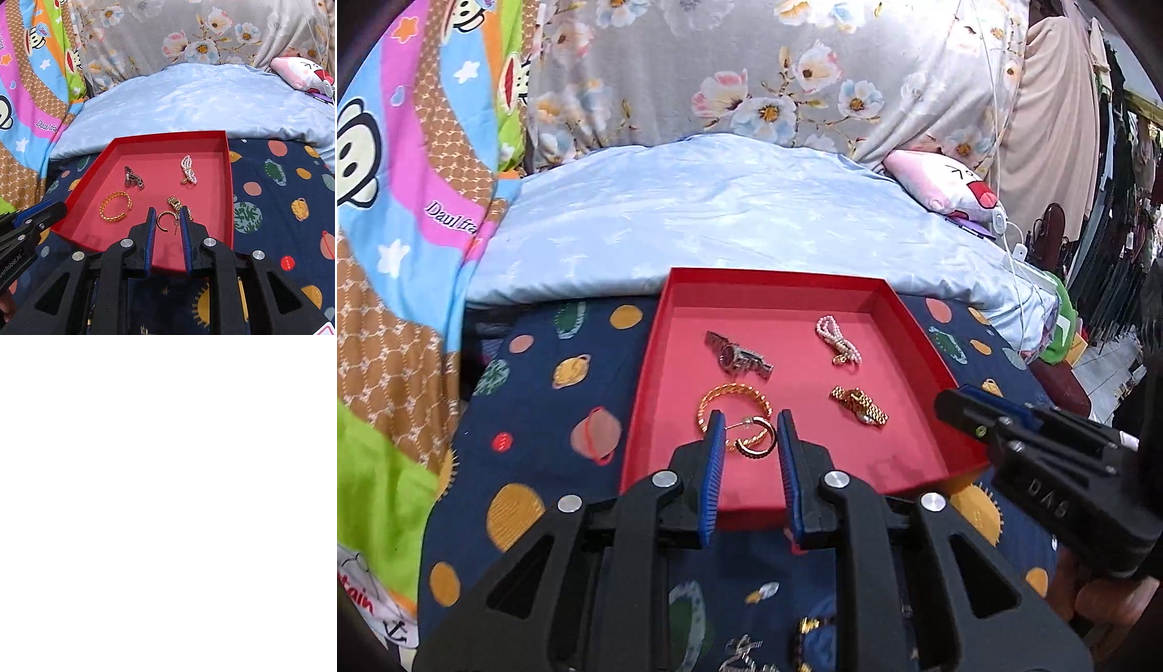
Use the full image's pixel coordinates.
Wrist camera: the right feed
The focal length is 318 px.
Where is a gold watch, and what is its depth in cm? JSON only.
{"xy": [857, 406], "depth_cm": 24.7}
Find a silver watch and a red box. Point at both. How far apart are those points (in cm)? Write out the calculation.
Silver watch: pixel (737, 354), depth ≈ 27.1 cm
Red box: pixel (916, 330), depth ≈ 27.8 cm
Difference across the image ≈ 17.2 cm
Depth difference = 27.8 - 27.1 = 0.7 cm
Distance = √(difference across the image² + depth difference²) = √(17.2² + 0.7²) = 17.2 cm
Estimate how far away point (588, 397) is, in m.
0.239
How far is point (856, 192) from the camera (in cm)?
78.3
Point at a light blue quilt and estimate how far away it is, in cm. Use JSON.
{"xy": [698, 206], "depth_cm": 49.9}
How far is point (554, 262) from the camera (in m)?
0.326
